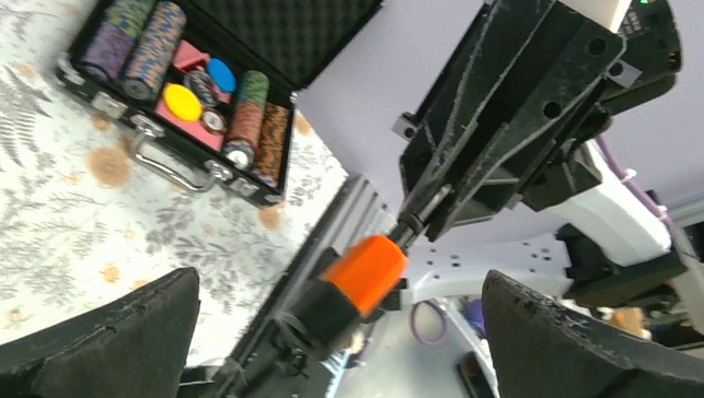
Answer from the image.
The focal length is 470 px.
Need the farther of the surface at 473,138 and the surface at 150,210 from the camera. Reply in plain English.
The surface at 150,210, it's more distant.

what depth is the surface at 695,203 at
(in m) Reply in plain English.
The camera is 0.73 metres from the surface at 695,203.

Is the surface at 435,391 at less than 0.32 metres from the camera? Yes or no?
no

Which is closest to the camera between the surface at 180,150 and the surface at 42,212? Reply in plain English.
The surface at 42,212 is in front.

From where this photo was taken, how far away is the surface at 532,78 in m? Reply in plain English.
Somewhere near 0.21 metres.

